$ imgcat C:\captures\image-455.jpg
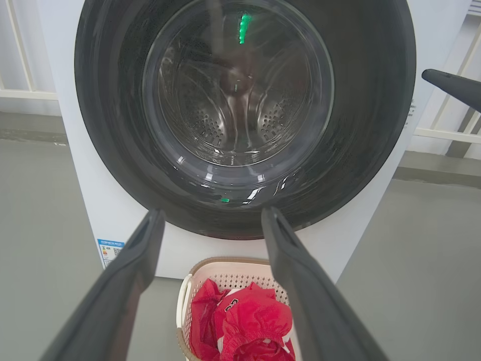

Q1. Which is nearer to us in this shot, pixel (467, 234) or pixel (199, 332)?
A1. pixel (199, 332)

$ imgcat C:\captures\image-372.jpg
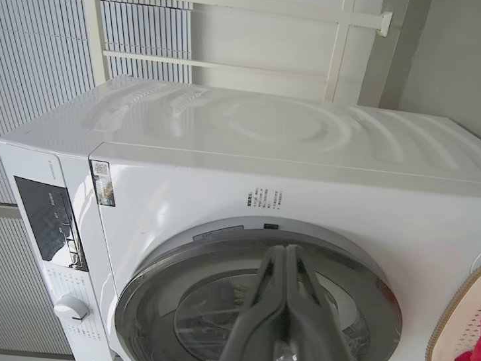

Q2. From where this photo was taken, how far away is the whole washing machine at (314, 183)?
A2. 432 mm

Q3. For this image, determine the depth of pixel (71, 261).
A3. 505 mm

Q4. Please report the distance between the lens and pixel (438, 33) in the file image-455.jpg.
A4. 339 mm

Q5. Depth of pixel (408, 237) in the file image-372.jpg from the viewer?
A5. 455 mm

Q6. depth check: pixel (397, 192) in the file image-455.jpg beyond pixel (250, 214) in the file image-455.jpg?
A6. yep

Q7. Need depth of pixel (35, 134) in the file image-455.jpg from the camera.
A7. 1083 mm

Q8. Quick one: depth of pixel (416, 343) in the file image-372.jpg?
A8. 547 mm

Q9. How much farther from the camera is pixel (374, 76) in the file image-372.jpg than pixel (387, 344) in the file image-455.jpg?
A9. 566 mm

